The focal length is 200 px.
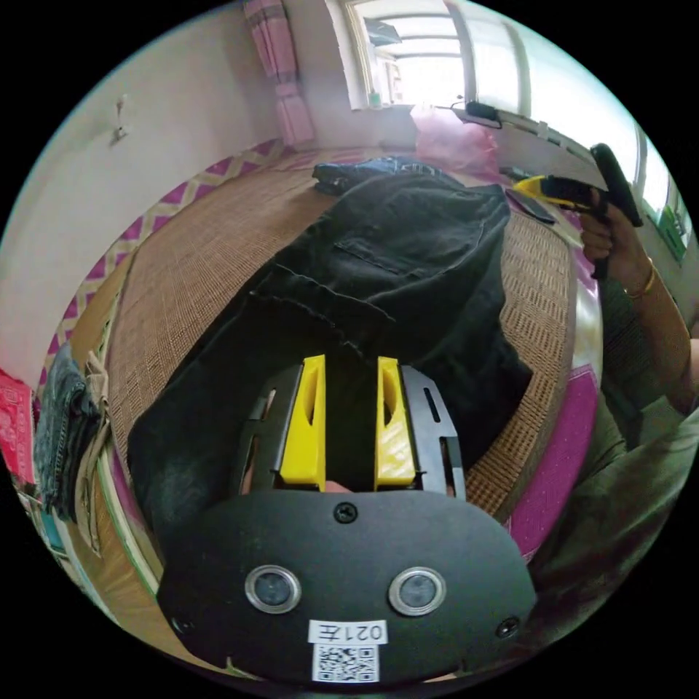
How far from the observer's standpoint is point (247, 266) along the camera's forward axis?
31.1 centimetres

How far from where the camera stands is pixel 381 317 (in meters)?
0.190

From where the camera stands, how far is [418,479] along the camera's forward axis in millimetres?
61

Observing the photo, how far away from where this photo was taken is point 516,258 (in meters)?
0.250

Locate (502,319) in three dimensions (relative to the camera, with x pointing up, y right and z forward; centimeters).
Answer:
(4.3, 17.5, 20.3)

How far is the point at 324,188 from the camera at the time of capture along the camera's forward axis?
1.374ft

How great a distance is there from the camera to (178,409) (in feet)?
0.587

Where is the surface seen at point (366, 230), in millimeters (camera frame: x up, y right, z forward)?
(185, 20, 272)

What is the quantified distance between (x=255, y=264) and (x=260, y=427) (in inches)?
12.69

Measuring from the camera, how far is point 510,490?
126 mm

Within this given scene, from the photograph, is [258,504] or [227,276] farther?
[227,276]

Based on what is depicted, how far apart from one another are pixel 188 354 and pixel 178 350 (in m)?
0.052

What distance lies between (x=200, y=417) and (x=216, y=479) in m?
0.066

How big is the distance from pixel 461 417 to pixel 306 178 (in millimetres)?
838

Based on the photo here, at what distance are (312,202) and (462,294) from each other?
0.439 meters

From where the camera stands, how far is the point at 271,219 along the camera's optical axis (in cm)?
40.3

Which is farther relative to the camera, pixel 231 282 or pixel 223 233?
pixel 223 233

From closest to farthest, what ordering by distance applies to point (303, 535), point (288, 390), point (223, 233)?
point (303, 535) → point (288, 390) → point (223, 233)

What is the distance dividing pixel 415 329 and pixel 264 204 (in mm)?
603

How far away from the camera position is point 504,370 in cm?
15.4

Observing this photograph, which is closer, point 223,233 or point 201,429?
point 201,429

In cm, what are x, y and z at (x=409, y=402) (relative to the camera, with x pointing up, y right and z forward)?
(-2.1, 2.5, 8.9)

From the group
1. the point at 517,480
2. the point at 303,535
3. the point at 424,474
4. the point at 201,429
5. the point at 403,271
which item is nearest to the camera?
the point at 303,535
